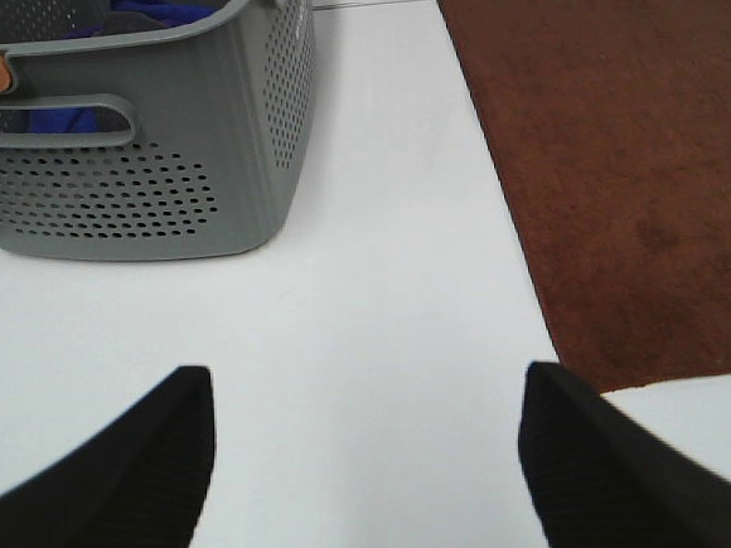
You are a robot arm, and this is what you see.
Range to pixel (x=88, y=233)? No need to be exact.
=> Pixel (x=88, y=233) sits about 17 inches away.
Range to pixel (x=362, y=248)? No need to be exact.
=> Pixel (x=362, y=248) sits about 18 inches away.
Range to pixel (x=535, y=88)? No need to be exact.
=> Pixel (x=535, y=88) sits about 23 inches away.
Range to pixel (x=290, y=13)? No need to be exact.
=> Pixel (x=290, y=13) sits about 17 inches away.
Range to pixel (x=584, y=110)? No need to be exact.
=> Pixel (x=584, y=110) sits about 22 inches away.
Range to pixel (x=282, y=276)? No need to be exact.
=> Pixel (x=282, y=276) sits about 18 inches away.
